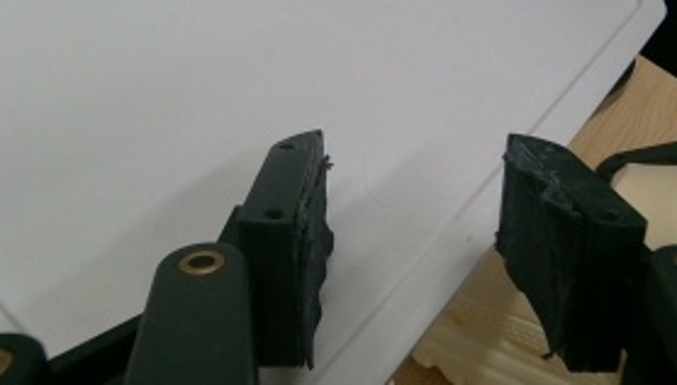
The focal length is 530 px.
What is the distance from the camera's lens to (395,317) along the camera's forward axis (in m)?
0.10

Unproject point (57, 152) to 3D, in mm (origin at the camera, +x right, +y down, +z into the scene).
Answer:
(-56, -8, 107)

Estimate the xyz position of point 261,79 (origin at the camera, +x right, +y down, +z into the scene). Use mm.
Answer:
(-19, -28, 129)

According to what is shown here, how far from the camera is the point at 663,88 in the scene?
1.531 feet

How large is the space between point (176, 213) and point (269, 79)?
0.04m

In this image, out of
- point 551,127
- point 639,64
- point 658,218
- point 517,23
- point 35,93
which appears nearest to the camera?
point 35,93

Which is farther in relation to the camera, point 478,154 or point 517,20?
point 517,20

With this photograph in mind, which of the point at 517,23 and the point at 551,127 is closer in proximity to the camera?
the point at 551,127

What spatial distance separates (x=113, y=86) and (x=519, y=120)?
0.10 metres

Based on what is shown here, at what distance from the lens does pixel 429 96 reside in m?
0.14

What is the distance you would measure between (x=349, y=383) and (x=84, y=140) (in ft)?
0.24

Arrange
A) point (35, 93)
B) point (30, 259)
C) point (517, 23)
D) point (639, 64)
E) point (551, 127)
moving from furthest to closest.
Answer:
1. point (639, 64)
2. point (517, 23)
3. point (551, 127)
4. point (35, 93)
5. point (30, 259)

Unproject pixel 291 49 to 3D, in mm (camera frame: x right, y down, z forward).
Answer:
(-12, -37, 138)

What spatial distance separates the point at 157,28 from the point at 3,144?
47 millimetres

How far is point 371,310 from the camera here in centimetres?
9.2

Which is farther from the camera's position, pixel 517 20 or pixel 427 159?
pixel 517 20

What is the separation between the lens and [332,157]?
119mm

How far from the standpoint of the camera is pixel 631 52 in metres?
0.17

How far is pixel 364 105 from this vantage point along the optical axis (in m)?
0.13

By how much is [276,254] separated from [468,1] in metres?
0.13

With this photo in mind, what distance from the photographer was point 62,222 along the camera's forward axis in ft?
0.32

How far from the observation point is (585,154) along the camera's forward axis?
395mm

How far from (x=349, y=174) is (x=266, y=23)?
0.175 ft
